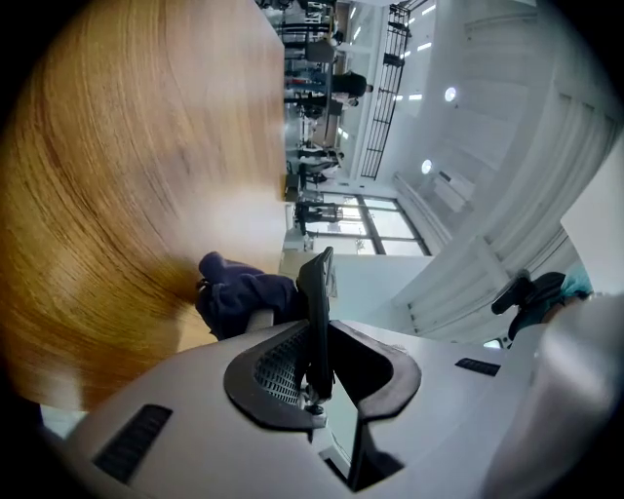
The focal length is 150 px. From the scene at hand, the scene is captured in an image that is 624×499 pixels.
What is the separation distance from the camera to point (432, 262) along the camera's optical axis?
182.0 centimetres

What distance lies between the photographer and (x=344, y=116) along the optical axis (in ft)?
17.787

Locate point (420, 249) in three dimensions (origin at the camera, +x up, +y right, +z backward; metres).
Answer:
(-0.037, 3.452, -4.252)

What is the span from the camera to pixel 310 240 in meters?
4.106

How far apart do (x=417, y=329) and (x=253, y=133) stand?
11.067ft

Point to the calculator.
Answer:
(314,293)

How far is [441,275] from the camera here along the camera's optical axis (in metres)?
1.767

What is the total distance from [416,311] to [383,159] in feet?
20.096

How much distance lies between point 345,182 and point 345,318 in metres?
5.272

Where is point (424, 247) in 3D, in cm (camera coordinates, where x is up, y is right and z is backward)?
(2.8, 367.2, -431.4)

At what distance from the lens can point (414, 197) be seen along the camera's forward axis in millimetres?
4947

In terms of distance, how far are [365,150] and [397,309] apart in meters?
5.889

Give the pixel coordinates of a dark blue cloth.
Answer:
(238, 293)

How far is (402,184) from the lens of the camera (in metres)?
5.678

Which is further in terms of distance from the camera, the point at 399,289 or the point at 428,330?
the point at 399,289

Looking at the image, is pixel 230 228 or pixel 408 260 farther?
pixel 408 260

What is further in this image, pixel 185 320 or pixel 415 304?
pixel 415 304

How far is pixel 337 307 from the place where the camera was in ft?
8.791

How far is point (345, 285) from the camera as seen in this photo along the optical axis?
297.7cm
